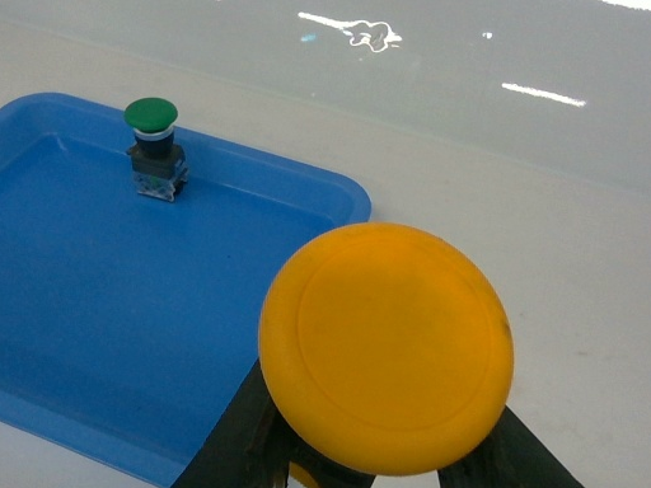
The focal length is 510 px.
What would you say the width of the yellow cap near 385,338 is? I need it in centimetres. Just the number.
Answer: 3.6
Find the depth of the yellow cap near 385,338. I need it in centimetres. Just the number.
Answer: 7.1
